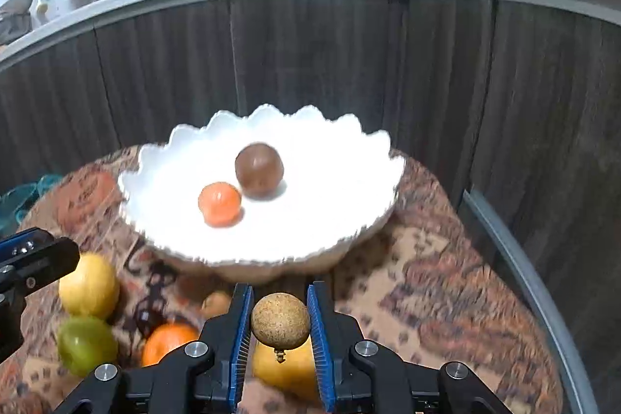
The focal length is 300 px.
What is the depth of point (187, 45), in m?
0.674
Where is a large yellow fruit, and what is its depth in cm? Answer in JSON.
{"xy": [284, 370], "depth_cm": 16.2}
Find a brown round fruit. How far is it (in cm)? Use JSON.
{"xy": [258, 171], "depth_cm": 31.6}
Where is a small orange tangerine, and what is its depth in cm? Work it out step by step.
Pixel: (219, 203)
Opposite edges: (218, 181), (221, 227)
Apparent size = sqrt((221 - 218)^2 + (227 - 181)^2) = 46 px
Physical size ≈ 4.5 cm
Distance from the camera = focal length * physical size / apparent size = 300 * 4.5 / 46 = 29.3 cm
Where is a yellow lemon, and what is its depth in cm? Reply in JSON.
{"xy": [89, 285], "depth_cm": 19.5}
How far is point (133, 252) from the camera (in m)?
0.284
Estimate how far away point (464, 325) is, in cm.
19.2
